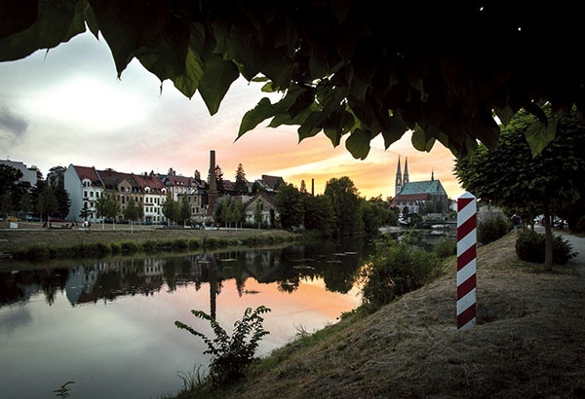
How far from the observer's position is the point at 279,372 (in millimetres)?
5652

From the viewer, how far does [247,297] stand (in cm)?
1789

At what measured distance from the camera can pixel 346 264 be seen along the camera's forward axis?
27.5 metres

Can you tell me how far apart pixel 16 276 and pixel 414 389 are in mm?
25307

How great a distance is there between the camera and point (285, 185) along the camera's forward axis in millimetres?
64750

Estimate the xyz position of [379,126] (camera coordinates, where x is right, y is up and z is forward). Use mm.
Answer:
(428, 357, 1886)

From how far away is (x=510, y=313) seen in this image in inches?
189

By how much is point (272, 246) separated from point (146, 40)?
45.9 metres

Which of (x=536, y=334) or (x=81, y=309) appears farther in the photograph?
(x=81, y=309)

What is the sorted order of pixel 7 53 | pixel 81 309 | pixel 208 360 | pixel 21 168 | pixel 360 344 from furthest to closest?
pixel 21 168
pixel 81 309
pixel 208 360
pixel 360 344
pixel 7 53

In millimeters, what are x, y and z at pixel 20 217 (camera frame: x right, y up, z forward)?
(-47140, -3131, 66688)

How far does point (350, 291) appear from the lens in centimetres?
1803

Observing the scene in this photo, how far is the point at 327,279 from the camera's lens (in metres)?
21.3

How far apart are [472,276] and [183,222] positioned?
71211mm

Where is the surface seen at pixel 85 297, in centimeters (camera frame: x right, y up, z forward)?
(-959, -454, 1778)

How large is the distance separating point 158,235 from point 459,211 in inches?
1644

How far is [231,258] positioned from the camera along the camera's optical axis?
33.2m

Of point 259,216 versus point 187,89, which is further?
point 259,216

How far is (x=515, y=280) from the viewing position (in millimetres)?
6906

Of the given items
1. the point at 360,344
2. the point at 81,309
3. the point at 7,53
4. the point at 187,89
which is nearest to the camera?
the point at 7,53

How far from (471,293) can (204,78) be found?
408cm

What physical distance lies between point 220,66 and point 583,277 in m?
8.50

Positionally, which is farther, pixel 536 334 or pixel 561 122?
pixel 561 122
